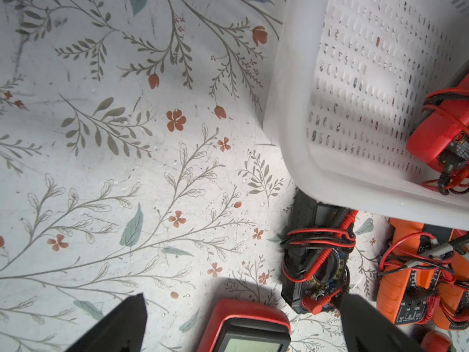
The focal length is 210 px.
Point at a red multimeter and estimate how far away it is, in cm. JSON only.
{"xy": [245, 339], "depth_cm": 19.6}
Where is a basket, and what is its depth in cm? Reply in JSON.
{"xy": [387, 51], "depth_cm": 23.6}
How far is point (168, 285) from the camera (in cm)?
19.5
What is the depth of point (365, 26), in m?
0.222
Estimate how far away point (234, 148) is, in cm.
19.7
